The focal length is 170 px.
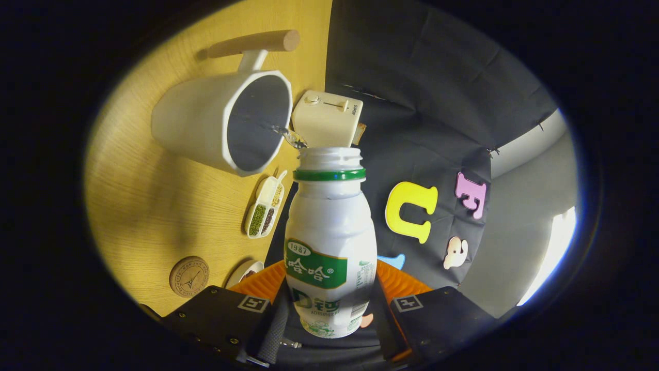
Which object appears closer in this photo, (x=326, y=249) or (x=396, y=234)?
(x=326, y=249)

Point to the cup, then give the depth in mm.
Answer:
(204,123), 84 mm

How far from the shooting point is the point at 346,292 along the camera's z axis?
0.076 metres

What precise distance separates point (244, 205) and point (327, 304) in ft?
1.101

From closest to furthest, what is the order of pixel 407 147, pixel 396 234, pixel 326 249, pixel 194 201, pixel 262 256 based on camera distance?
pixel 326 249
pixel 194 201
pixel 262 256
pixel 396 234
pixel 407 147

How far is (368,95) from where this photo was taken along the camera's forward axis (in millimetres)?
956

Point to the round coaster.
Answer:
(189,276)

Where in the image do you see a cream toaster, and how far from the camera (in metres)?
(329,117), 0.372 metres

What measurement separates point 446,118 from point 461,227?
2.900ft

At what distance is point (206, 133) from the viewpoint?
8.8 centimetres

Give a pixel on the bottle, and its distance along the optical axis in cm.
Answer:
[330, 243], 7.4 cm

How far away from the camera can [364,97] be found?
94.9cm

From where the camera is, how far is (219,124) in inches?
3.28

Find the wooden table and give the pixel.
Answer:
(154, 205)

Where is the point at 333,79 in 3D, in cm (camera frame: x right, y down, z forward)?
(1.9, -77.9, 88.0)

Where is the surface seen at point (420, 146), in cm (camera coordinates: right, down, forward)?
(56.6, -28.6, 92.5)

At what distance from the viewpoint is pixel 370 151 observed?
0.869 m

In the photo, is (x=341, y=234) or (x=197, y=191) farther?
(x=197, y=191)

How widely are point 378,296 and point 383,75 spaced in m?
1.105

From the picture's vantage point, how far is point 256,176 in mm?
363

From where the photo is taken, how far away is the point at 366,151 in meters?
0.868

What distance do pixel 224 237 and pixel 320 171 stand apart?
323mm
